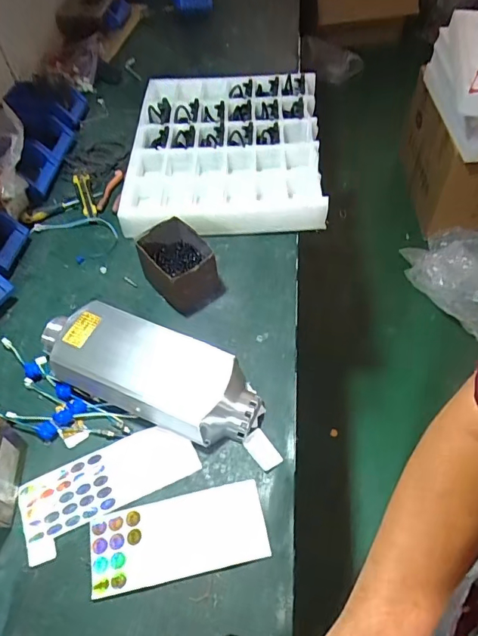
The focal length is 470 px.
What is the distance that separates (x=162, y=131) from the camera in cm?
106.3

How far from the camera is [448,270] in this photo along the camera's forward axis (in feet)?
5.722

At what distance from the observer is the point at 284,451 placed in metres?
0.734

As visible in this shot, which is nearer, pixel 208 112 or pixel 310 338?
pixel 208 112

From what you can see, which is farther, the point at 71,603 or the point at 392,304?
the point at 392,304

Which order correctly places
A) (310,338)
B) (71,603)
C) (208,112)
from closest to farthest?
1. (71,603)
2. (208,112)
3. (310,338)

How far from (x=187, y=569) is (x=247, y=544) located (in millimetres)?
89

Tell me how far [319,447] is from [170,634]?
1180mm

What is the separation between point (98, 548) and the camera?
0.658 meters

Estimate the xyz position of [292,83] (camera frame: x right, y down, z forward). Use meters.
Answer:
(0.129, -0.569, 1.138)

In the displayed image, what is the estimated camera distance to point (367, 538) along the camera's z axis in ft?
5.308

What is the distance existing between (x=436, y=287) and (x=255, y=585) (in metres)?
1.425

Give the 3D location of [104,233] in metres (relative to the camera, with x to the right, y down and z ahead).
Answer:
(-0.283, -0.178, 0.988)

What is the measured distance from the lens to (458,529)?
344mm

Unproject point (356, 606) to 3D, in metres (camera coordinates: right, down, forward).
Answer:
(0.087, 0.214, 0.348)

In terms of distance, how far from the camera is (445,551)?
0.341 m

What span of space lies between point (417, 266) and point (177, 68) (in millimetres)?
1078

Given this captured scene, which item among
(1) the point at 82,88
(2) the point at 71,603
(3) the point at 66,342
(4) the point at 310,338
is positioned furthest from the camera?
(4) the point at 310,338

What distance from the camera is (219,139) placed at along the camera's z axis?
1.083 m

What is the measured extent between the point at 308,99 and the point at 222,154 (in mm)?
255

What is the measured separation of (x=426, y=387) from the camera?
5.793ft

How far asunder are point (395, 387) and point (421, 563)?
4.925 feet

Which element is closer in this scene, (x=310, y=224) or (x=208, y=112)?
(x=310, y=224)
